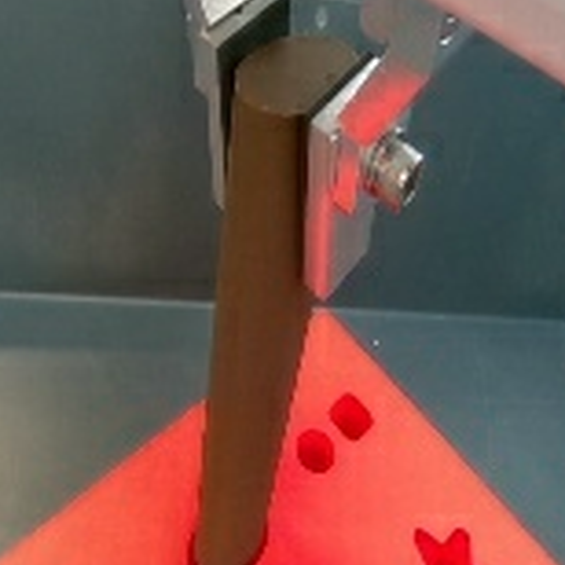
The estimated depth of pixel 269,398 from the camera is 16.9 cm.
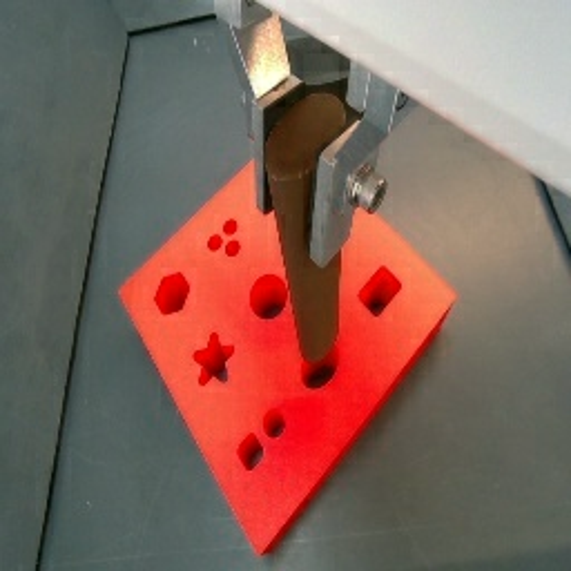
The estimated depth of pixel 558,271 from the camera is 34.9 cm.
